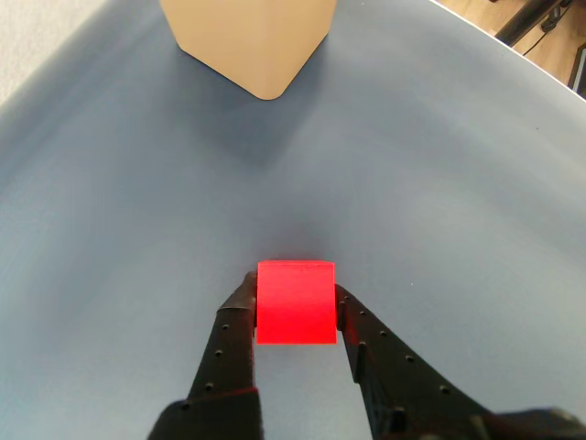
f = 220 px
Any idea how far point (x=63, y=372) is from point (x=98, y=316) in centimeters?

about 3.8cm

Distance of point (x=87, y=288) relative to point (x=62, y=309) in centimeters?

about 1.9cm

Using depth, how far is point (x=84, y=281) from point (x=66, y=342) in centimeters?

about 3.7cm

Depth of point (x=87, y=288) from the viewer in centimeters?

about 13.9cm

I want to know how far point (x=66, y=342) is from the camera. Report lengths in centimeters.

about 13.5cm

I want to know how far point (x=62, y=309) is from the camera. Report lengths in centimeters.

about 13.7cm

